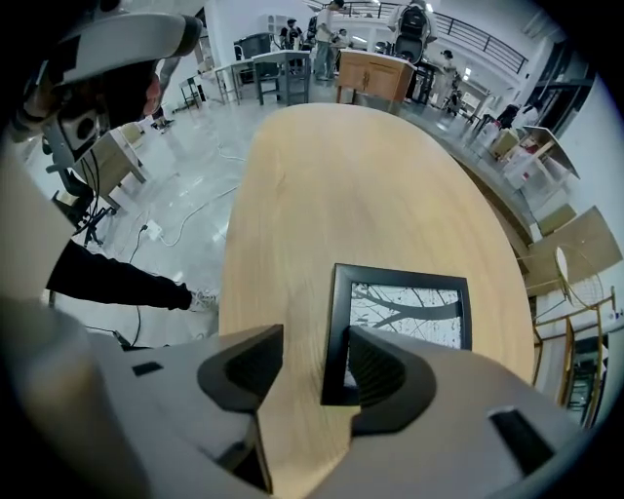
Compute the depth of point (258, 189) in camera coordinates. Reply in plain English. Point (258, 189) is at a depth of 18.1 cm.
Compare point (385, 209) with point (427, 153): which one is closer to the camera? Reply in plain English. Between point (385, 209) and point (427, 153), the lens is nearest to point (385, 209).
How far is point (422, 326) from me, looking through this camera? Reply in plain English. Looking through the camera, point (422, 326) is about 10.4 cm away.
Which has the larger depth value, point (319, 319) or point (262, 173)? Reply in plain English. As for point (319, 319) and point (262, 173), the farther away is point (262, 173).
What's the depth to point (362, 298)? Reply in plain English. The z-distance from the camera to point (362, 298) is 12.4 cm.
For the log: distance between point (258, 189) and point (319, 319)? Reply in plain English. Between point (258, 189) and point (319, 319), the distance is 17.3 cm.
